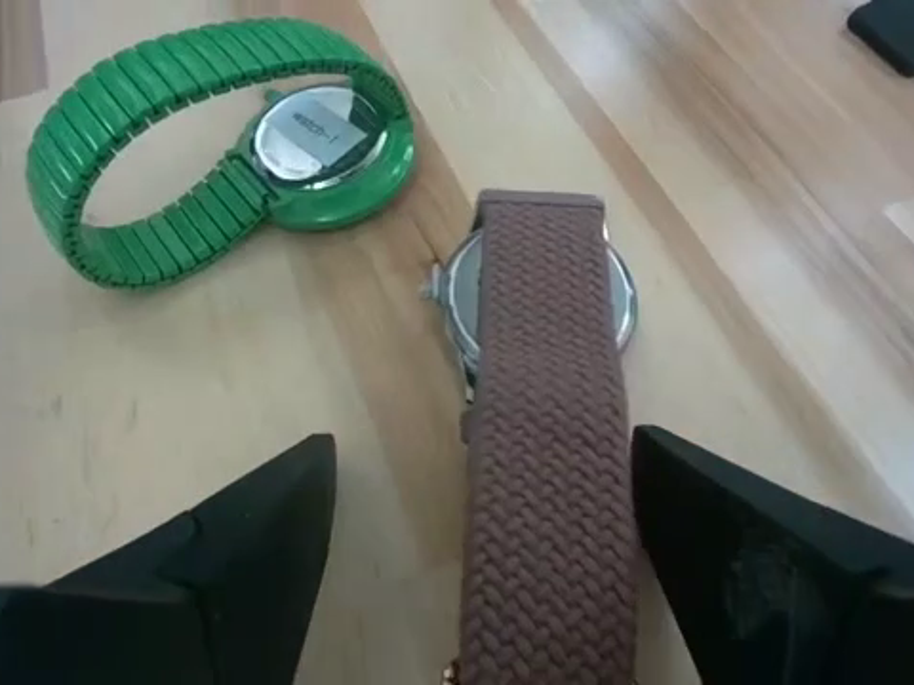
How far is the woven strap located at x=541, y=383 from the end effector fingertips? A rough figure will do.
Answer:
2 centimeters
